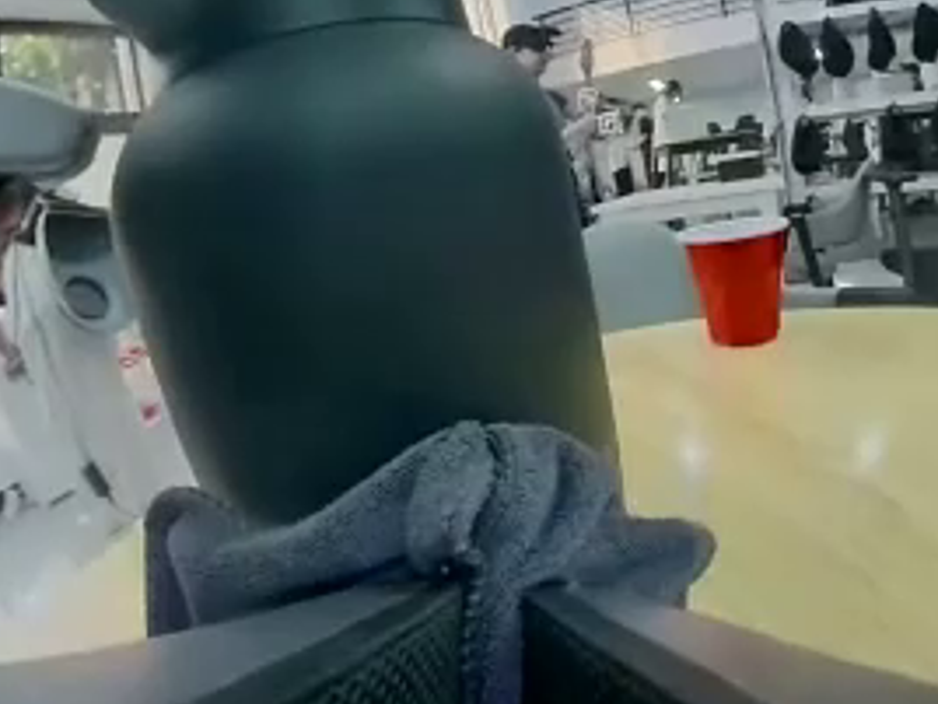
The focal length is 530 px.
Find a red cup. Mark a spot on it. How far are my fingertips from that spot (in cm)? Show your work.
Where the fingertips would meet: at (462, 566), depth ≈ 10.7 cm
Red cup: at (740, 274), depth ≈ 31.3 cm
Forward = object depth − fingertip depth = 31.3 − 10.7 = 20.6 cm
Right of the fingertips ≈ 15.9 cm
Down from the fingertips ≈ -7.9 cm
Distance = √(forward² + right² + down²) = √(20.6² + 15.9² + (-7.9)²) = 27.2 cm
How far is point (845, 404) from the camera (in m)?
0.24
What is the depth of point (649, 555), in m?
0.11
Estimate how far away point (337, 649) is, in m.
0.07
